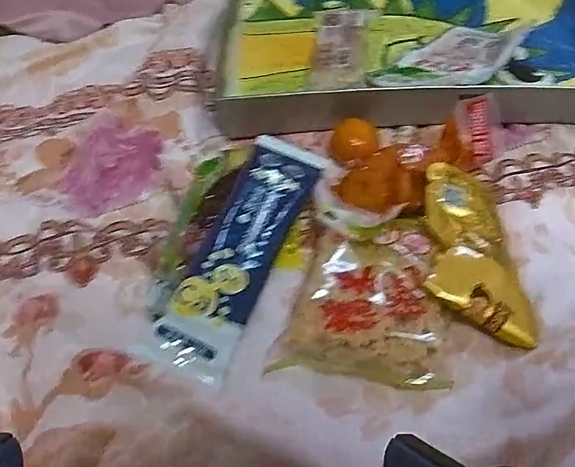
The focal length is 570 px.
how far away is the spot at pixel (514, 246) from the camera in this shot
310 mm.
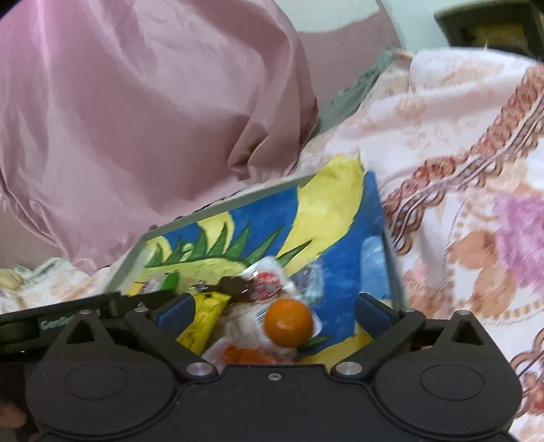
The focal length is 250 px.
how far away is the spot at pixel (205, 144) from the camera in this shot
489 mm.
